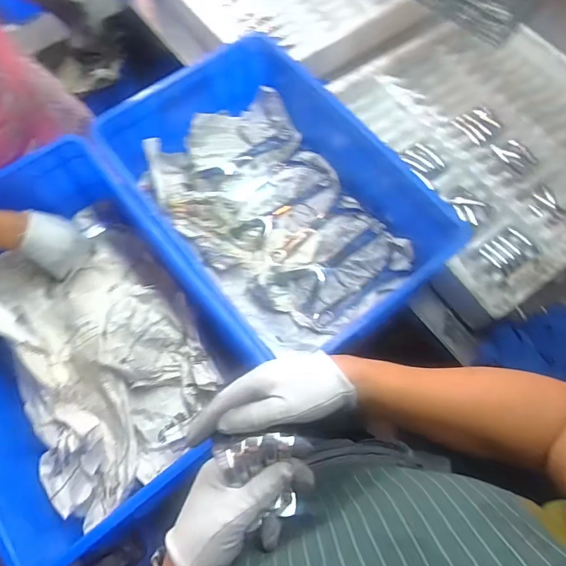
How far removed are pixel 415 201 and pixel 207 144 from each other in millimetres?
404

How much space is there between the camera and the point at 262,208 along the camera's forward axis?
2.441 feet

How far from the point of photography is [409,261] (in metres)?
0.75

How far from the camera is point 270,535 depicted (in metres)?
0.32

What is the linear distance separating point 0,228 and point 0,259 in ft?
0.33

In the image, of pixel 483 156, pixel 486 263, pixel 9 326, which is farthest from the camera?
pixel 483 156

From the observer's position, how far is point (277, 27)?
0.94m

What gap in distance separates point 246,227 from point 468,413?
0.50 m

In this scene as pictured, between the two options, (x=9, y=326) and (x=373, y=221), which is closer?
(x=9, y=326)

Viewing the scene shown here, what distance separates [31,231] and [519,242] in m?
0.83

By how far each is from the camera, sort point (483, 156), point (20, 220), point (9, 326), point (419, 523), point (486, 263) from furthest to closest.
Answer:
point (483, 156)
point (486, 263)
point (20, 220)
point (9, 326)
point (419, 523)

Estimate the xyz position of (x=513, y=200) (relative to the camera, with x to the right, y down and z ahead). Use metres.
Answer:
(0.412, -0.147, 0.749)

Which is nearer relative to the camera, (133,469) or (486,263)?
(133,469)

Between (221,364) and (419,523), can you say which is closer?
(419,523)

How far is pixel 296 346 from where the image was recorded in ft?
2.25

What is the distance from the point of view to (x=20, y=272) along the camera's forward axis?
750 millimetres

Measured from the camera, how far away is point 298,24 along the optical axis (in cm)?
93.0

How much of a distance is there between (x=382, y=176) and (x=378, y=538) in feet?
1.90

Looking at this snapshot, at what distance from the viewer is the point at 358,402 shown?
1.162 ft

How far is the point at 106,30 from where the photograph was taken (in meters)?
1.33

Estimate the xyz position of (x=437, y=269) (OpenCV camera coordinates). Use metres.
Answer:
(0.262, -0.023, 0.709)

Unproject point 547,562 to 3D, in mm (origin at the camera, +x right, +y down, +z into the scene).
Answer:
(139, 147, 220)

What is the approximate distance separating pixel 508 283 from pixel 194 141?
2.048ft
